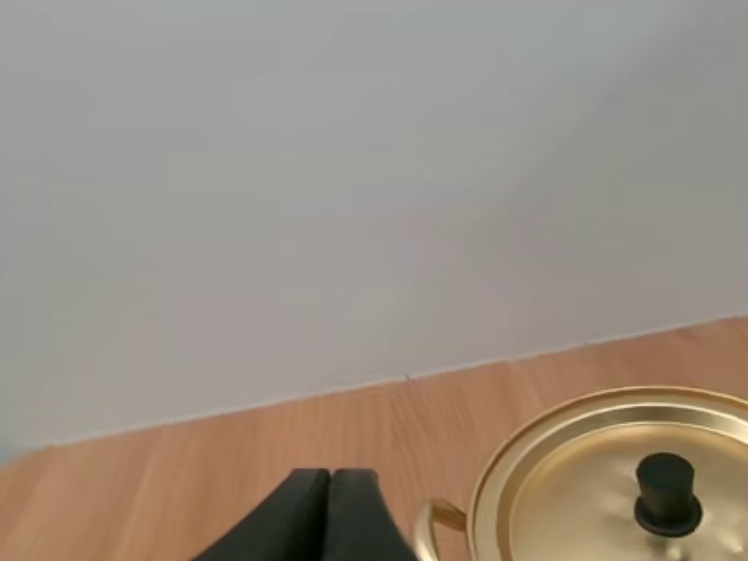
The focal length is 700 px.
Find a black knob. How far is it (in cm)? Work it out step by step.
Position in the image: (666, 508)
Edges: (667, 453), (667, 535)
Span in pixels = 535 - 453 = 82 px
Real span ≈ 3.4 cm
Distance = focal length × real span / span in pixels = 700 × 3.4 / 82 = 29.0 cm
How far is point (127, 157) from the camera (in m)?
0.429
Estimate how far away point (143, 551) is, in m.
0.437
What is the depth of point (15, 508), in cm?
49.4
